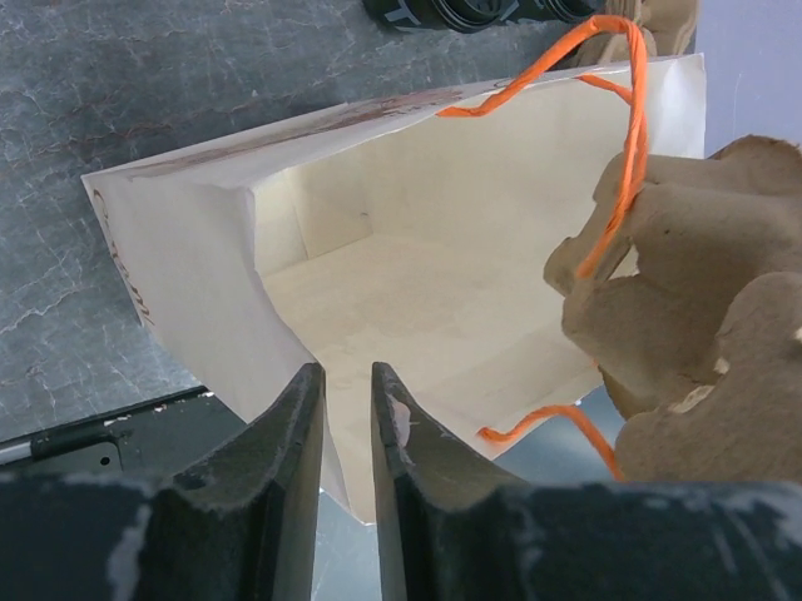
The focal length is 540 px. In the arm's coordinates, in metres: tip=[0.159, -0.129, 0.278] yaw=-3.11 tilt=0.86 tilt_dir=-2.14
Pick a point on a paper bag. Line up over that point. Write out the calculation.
Paper bag: at (333, 238)
Spot straight below the gripper: (131, 262)
Gap right in the image ≈ 0.152 m
Gap up in the image ≈ 0.009 m
Image right, in the arm's axes = (cos(yaw), sin(yaw)) = (cos(-3.11), sin(-3.11)) = (-1.000, -0.032)
Image up, in the arm's axes = (-sin(yaw), cos(yaw)) = (0.032, -1.000)
Move = gap right × image right + gap up × image up = 0.152 × (-1.000, -0.032) + 0.009 × (0.032, -1.000) = (-0.152, -0.014) m
Target = tip + move = (0.159, -0.129) + (-0.152, -0.014) = (0.007, -0.143) m
Distance to move = √((-0.152)² + (-0.014)²) = 0.153 m
Lined up to begin with (within 0.02 m)? 0.153 ≥ 0.02, so no
